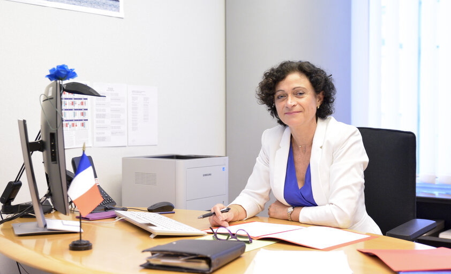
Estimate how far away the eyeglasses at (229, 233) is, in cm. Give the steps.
Edge pixels: (211, 232), (251, 237)
Real span across the line of sight ~ 12.2 cm
Span in pixels = sqrt((251 - 211)**2 + (237 - 232)**2) = 40 px
Focal length ~ 410 px
Depth = focal length * real span / span in pixels = 410 * 12.2 / 40 = 125.0 cm
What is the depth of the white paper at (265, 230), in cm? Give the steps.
Edge pixels: (227, 227), (303, 227)
Real span across the line of sight ~ 25.7 cm
Span in pixels = 303 - 227 = 76 px
Depth = focal length * real span / span in pixels = 410 * 25.7 / 76 = 138.6 cm
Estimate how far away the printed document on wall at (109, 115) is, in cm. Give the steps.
Edge pixels: (109, 83), (110, 147)
Real span across the line of sight ~ 38.5 cm
Span in pixels = sqrt((110 - 109)**2 + (147 - 83)**2) = 64 px
Depth = focal length * real span / span in pixels = 410 * 38.5 / 64 = 246.6 cm
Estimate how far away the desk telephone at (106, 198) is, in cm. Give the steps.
Edge pixels: (80, 157), (102, 211)
Real span across the line of sight ~ 26.8 cm
Span in pixels = sqrt((102 - 80)**2 + (211 - 157)**2) = 58 px
Depth = focal length * real span / span in pixels = 410 * 26.8 / 58 = 189.4 cm
